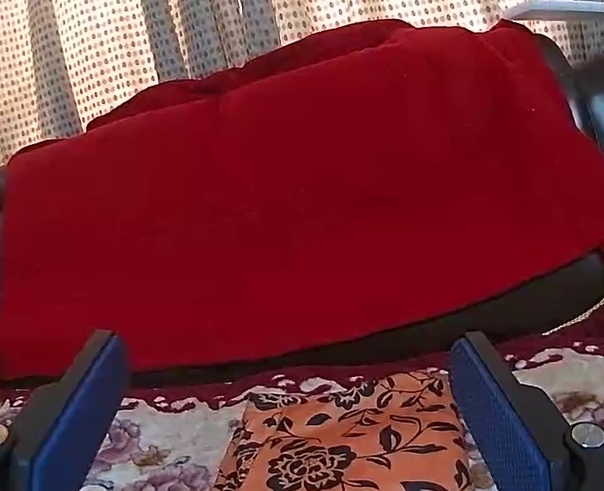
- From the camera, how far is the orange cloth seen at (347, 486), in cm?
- 37.4 cm
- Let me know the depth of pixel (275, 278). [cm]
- 79.9 cm
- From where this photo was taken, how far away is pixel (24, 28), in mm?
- 1103 mm
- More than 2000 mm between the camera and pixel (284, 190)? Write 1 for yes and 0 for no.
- 0
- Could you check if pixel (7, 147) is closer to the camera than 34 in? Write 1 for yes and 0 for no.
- 0
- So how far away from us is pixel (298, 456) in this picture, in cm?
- 42.7 cm
